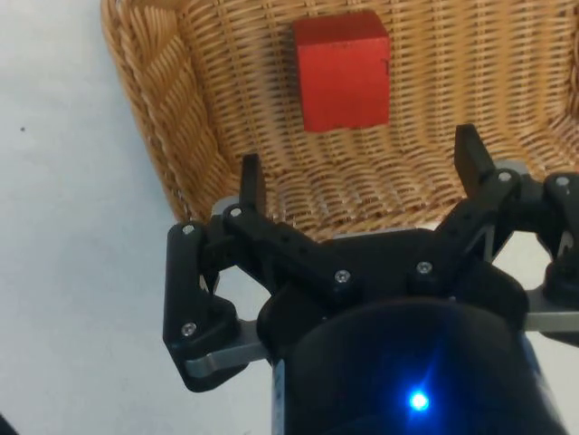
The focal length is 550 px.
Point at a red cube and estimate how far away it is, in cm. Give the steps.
Position in the image: (342, 50)
Opposite edges: (299, 76), (388, 66)
Size in the image = √((388 − 299)² + (76 − 66)²) = 90 px
True size ≈ 4.8 cm
Distance = focal length × true size / size in the image = 550 × 4.8 / 90 = 29.3 cm
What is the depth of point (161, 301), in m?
0.489
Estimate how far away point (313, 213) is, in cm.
37.0
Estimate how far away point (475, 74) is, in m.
0.358
